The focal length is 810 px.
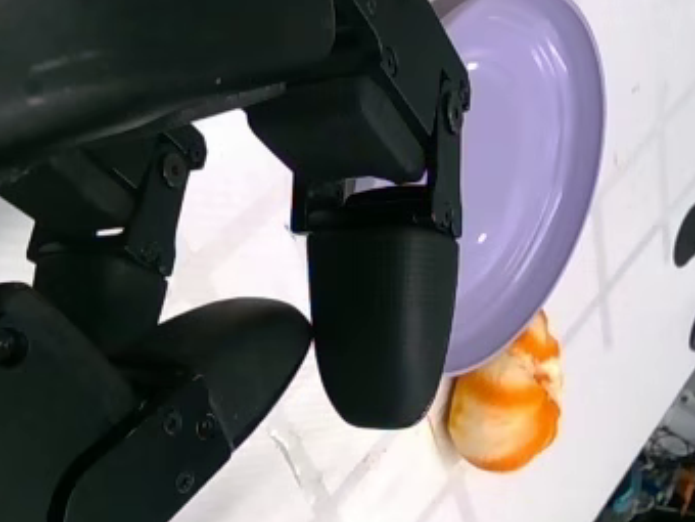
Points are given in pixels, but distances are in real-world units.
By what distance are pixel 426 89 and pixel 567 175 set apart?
14.06 inches

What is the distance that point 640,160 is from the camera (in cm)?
57.0

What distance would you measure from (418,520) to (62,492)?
44.4 centimetres

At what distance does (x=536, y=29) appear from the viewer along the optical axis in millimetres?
410

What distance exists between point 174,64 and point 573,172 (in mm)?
424

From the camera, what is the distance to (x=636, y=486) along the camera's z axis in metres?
1.482

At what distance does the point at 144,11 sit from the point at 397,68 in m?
0.058

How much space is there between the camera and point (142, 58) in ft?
0.230

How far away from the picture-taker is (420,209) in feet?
0.453

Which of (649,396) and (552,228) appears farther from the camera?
(649,396)

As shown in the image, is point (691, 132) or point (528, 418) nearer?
point (528, 418)

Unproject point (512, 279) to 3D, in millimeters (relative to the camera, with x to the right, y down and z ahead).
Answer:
(95, 11, 471)

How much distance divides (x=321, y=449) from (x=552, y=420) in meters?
0.157

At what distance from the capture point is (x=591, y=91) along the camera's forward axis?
0.446 m

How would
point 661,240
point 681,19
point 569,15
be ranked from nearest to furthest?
point 569,15, point 681,19, point 661,240

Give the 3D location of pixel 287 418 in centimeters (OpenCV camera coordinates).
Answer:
(-2.8, 7.4, 38.0)

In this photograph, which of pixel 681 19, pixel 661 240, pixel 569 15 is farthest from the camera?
pixel 661 240

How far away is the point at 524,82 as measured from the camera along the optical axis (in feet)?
1.395

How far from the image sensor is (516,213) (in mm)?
460

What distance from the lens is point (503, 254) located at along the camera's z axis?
0.463 meters

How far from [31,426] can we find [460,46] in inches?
12.74

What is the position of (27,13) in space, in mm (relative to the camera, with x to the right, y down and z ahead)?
(-24, -19, 61)

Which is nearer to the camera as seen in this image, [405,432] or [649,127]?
[405,432]
